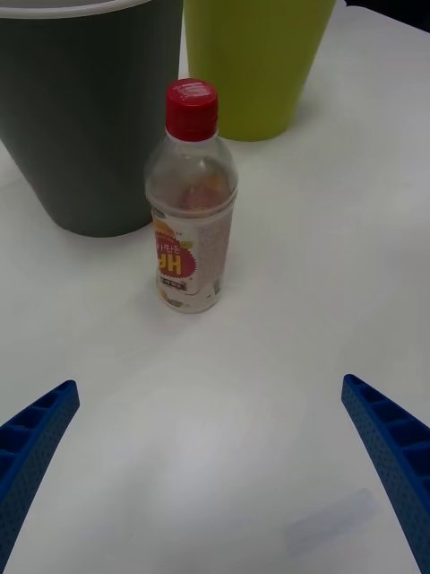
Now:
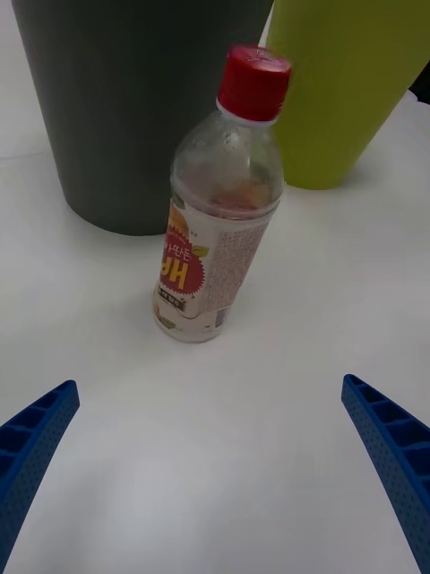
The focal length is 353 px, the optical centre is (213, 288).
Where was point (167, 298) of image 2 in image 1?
[170, 284]
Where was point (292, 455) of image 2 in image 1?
[302, 374]
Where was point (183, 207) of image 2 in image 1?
[164, 217]
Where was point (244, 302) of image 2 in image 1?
[232, 265]
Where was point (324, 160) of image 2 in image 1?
[268, 111]
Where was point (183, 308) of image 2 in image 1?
[185, 289]
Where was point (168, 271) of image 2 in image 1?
[165, 264]
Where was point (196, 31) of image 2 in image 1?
[127, 60]
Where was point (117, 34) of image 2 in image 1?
[63, 84]
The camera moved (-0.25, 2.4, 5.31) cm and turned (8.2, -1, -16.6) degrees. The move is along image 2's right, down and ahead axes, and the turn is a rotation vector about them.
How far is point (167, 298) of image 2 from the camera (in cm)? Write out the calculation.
Same point in image 1: (170, 284)
Lens distortion: small
Corrected for the turn = (170, 284) rotated by (-8.2, 1, 16.6) degrees = (172, 323)
Parallax in y = 323 − 298 = 25 px
Pixels from centre = 323 − 288 = 35 px
Depth = (focal length × move down − pixels from centre × move ahead) ÷ parallax = (353 × 2.4 − 35 × 5.31) ÷ 25 = (847.2 − 185.85) ÷ 25 = 661.35 ÷ 25 = 26.5 cm
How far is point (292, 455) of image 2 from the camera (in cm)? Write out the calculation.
Same point in image 1: (302, 374)
Lens distortion: small
Corrected for the turn = (302, 374) rotated by (-8.2, 1, 16.6) degrees = (276, 454)
Parallax in x = 276 − 292 = -16 px
Pixels from centre = 276 − 213 = 63 px
Depth = (focal length × move right − pixels from centre × move ahead) ÷ parallax = (353 × (-0.25) − 63 × 5.31) ÷ (-16) = (-88.25 − 334.53) ÷ (-16) = -422.78 ÷ (-16) = 26.4 cm
